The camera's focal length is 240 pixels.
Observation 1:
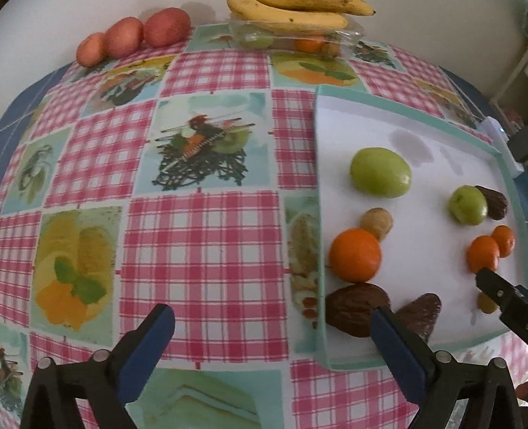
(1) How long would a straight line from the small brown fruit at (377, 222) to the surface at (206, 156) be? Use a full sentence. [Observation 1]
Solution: Between the small brown fruit at (377, 222) and the surface at (206, 156), the distance is 0.146 m.
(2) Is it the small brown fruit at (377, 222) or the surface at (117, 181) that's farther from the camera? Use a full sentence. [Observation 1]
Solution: Comparing the small brown fruit at (377, 222) with the surface at (117, 181), the object at greater depth is the surface at (117, 181).
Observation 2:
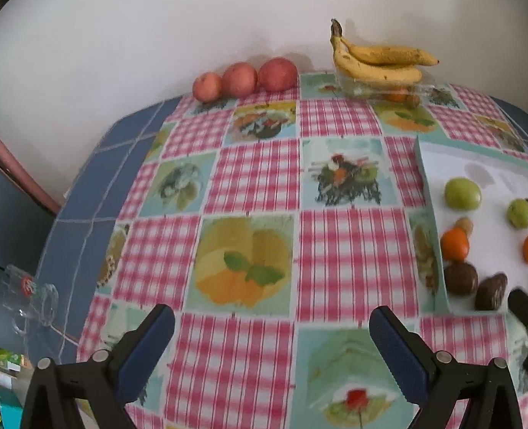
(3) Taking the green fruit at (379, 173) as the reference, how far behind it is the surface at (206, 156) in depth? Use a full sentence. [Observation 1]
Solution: The depth of the surface at (206, 156) exceeds that of the green fruit at (379, 173) by 0.041 m.
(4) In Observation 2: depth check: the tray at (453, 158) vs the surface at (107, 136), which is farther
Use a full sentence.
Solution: As for the tray at (453, 158) and the surface at (107, 136), the farther away is the surface at (107, 136).
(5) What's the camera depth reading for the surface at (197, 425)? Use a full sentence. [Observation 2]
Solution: The z-distance from the camera to the surface at (197, 425) is 0.152 m.
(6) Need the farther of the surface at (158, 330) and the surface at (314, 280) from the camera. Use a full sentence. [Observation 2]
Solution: Seen from the camera, of the surface at (158, 330) and the surface at (314, 280) the further one is the surface at (314, 280).
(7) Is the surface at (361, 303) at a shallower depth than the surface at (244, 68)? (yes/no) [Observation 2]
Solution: yes
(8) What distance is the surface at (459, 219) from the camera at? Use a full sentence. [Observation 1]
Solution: Looking through the camera, the surface at (459, 219) is about 0.168 m away.
